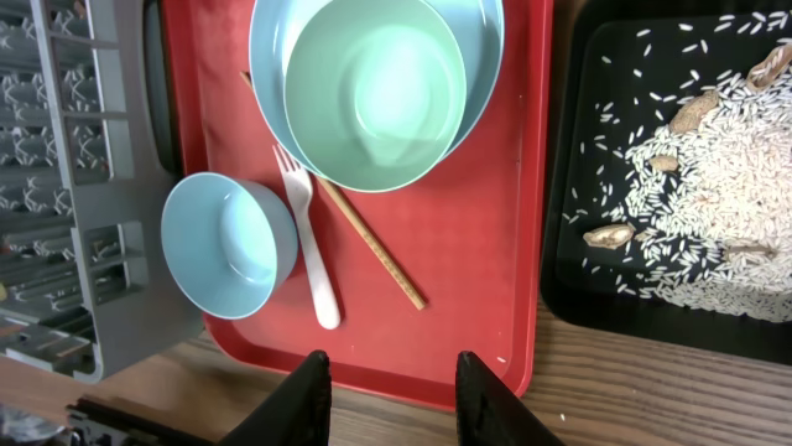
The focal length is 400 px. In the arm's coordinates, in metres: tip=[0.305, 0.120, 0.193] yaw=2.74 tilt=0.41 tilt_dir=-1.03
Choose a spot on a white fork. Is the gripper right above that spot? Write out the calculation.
White fork: at (298, 193)
Where the gripper would land: (490, 220)
Gap right in the picture ≈ -0.152 m
Gap up in the picture ≈ 0.013 m
Picture right, in the arm's axes = (cos(yaw), sin(yaw)) = (cos(2.74), sin(2.74)) = (-0.920, 0.391)
Picture up, in the arm's axes = (-sin(yaw), cos(yaw)) = (-0.391, -0.920)
Move = gap right · picture right + gap up · picture up = -0.152 · (-0.920, 0.391) + 0.013 · (-0.391, -0.920) = (0.135, -0.071) m
Target = tip + move = (0.305, 0.120) + (0.135, -0.071) = (0.440, 0.049) m
Length of the move = √(0.135² + (-0.071)²) = 0.153 m
Lined up (within 0.02 m)? 0.153 ≥ 0.02, so no
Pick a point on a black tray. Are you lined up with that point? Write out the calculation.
Black tray: at (582, 297)
Where the gripper would land: (490, 220)
Gap right in the picture ≈ 0.063 m
Gap up in the picture ≈ -0.046 m
Picture right, in the arm's axes = (cos(yaw), sin(yaw)) = (cos(2.74), sin(2.74)) = (-0.920, 0.391)
Picture up, in the arm's axes = (-sin(yaw), cos(yaw)) = (-0.391, -0.920)
Move = gap right · picture right + gap up · picture up = 0.063 · (-0.920, 0.391) + (-0.046) · (-0.391, -0.920) = (-0.040, 0.067) m
Target = tip + move = (0.305, 0.120) + (-0.040, 0.067) = (0.265, 0.187) m
Length of the move = √((-0.040)² + 0.067²) = 0.078 m
Lined up (within 0.02 m)? 0.078 ≥ 0.02, so no
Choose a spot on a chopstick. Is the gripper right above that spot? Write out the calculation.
Chopstick: at (397, 274)
Where the gripper would land: (490, 220)
Gap right in the picture ≈ -0.067 m
Gap up in the picture ≈ -0.046 m
Picture right, in the arm's axes = (cos(yaw), sin(yaw)) = (cos(2.74), sin(2.74)) = (-0.920, 0.391)
Picture up, in the arm's axes = (-sin(yaw), cos(yaw)) = (-0.391, -0.920)
Move = gap right · picture right + gap up · picture up = -0.067 · (-0.920, 0.391) + (-0.046) · (-0.391, -0.920) = (0.080, 0.016) m
Target = tip + move = (0.305, 0.120) + (0.080, 0.016) = (0.385, 0.136) m
Length of the move = √(0.080² + 0.016²) = 0.082 m
Lined up (within 0.02 m)? 0.082 ≥ 0.02, so no
